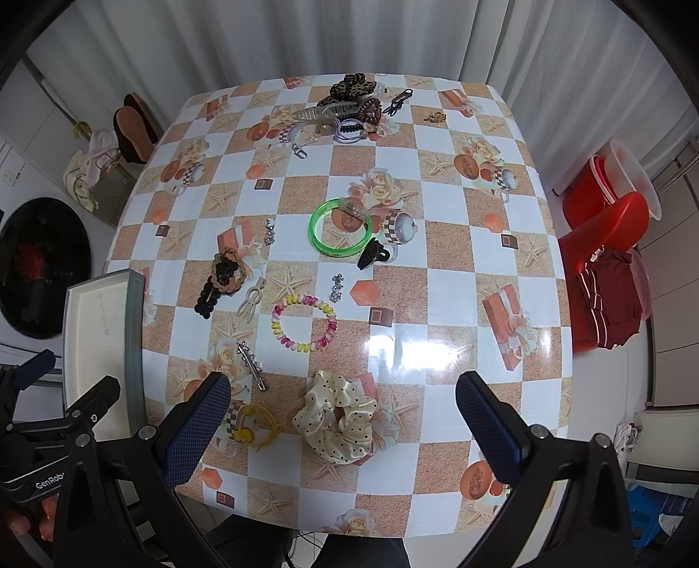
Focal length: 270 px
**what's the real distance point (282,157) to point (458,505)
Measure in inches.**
About 20.8 inches, straight-line.

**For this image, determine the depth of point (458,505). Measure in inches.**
About 8.8 inches.

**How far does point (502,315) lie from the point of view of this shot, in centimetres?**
Looks like 28.2 centimetres.

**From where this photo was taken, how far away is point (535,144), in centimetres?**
Its depth is about 70.7 centimetres.

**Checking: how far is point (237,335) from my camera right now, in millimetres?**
Close to 297 millimetres.

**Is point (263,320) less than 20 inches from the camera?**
Yes

